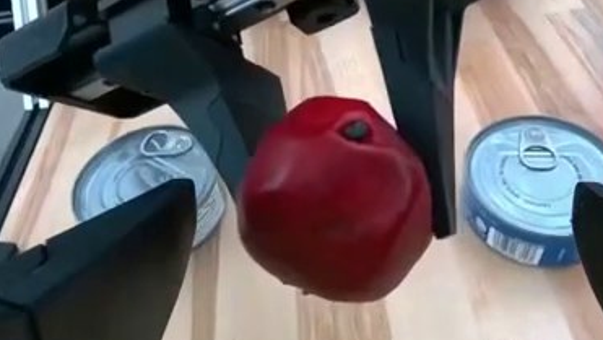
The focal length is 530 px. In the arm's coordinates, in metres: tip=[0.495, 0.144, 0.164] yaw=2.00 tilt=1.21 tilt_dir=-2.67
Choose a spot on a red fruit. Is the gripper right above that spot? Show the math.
Red fruit: pixel (335, 218)
Where the gripper would land: (386, 202)
Gap right in the image ~ -0.010 m
Gap up in the image ~ -0.008 m
Image right, in the arm's axes = (cos(yaw), sin(yaw)) = (cos(2.00), sin(2.00)) = (-0.416, 0.909)
Image up, in the arm's axes = (-sin(yaw), cos(yaw)) = (-0.909, -0.416)
Move = gap right * image right + gap up * image up = -0.010 * (-0.416, 0.909) + (-0.008) * (-0.909, -0.416) = (0.011, -0.006) m
Target = tip + move = (0.495, 0.144) + (0.011, -0.006) = (0.506, 0.138) m
Length of the move = sqrt(0.011**2 + (-0.006)**2) = 0.013 m
Lined up (within 0.02 m)? 0.013 < 0.02, so yes
